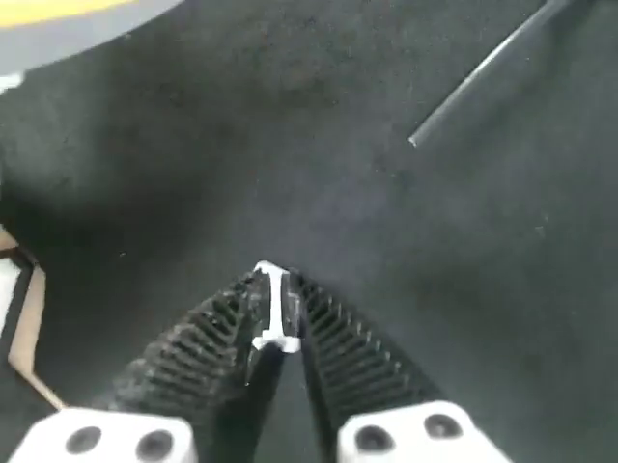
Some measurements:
1. If you stretched a string from the black lead @ (483,68) straight to point (611,55), how long would it be, in inches?
About 2.6 inches.
2. Now find how far point (318,369) is from point (225,101). Measure in inches.
About 6.5 inches.
3. Point (611,55) or point (318,369): which one is nearer the camera?
Point (318,369).
4. Checking: how far is the black lead @ (483,68) from my camera right now, in inches?
About 8.7 inches.
5. Measure how far point (320,177) and point (602,82) are from each other. Measure in inches.
About 6.0 inches.
